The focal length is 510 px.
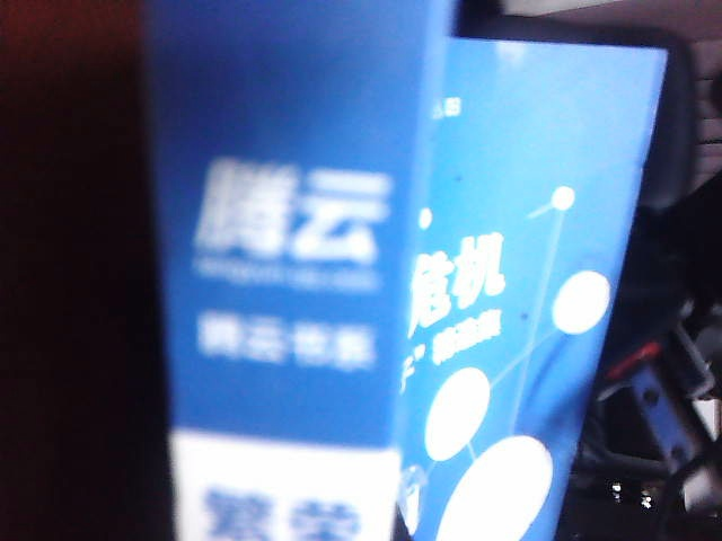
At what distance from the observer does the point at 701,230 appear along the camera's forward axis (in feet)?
0.627

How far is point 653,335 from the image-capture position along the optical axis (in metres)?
0.167

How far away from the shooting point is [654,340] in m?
0.169
